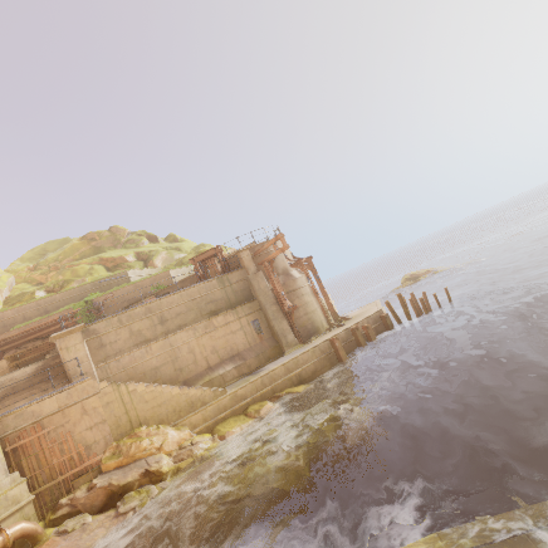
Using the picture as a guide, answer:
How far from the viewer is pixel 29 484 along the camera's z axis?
1553cm

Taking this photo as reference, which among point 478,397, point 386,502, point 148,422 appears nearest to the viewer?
point 386,502

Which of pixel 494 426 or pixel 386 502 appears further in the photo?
pixel 494 426

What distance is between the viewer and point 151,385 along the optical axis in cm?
1856

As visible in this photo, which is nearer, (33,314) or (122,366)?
(122,366)

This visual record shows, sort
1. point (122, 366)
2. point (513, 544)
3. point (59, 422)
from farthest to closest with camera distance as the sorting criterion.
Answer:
point (122, 366) → point (59, 422) → point (513, 544)

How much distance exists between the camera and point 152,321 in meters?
22.1

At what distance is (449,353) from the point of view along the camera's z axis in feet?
65.3

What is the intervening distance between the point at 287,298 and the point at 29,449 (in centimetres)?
1508

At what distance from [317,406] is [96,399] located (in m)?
9.57

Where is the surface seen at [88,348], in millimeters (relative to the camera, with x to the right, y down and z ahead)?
(-9361, 3721, 20234)

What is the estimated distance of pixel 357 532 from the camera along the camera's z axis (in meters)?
9.79

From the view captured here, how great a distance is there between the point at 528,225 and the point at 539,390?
66.0m

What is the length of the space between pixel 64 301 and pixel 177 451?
54.3 feet

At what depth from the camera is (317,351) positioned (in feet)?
75.7

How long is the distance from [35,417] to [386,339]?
19071 mm

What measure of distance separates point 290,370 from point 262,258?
7820 millimetres

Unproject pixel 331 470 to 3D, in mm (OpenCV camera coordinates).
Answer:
(1689, 5891, 12786)

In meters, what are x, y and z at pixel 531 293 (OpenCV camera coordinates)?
(14.92, 1.06, 24.29)

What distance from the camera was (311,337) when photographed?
25882 mm

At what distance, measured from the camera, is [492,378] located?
15010 mm

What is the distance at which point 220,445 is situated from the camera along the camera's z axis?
18.0 metres

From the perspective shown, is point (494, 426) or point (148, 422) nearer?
point (494, 426)
